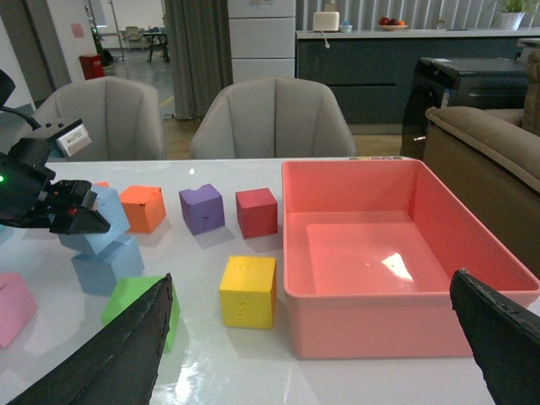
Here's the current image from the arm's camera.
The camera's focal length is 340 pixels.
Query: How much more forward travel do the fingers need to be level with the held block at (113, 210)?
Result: 11.2 in
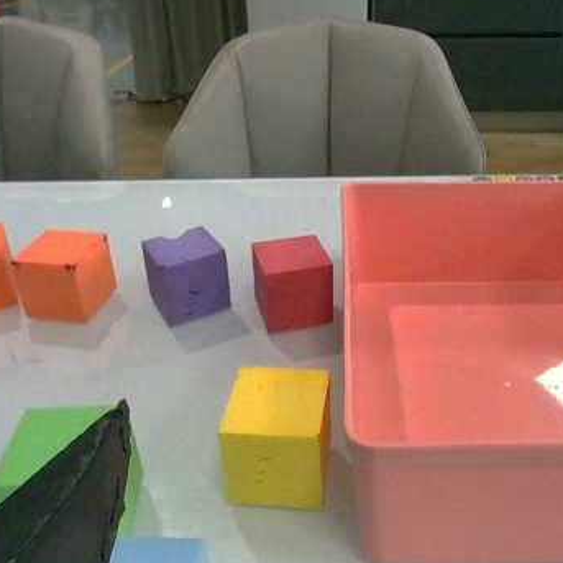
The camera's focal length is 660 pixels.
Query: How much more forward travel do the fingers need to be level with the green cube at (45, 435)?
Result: 7.9 in
